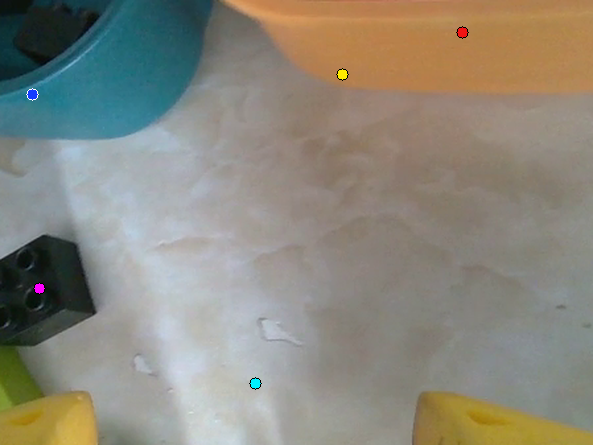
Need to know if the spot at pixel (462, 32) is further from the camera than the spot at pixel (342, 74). No
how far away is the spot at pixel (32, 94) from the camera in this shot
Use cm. ~14.9 centimetres
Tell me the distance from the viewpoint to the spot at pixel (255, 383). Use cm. ~17.6 centimetres
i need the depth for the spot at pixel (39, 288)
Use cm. ~18.0 centimetres
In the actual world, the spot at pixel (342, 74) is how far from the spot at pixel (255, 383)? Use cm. ~10.7 centimetres
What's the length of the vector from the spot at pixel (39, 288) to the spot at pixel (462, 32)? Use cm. ~15.8 centimetres
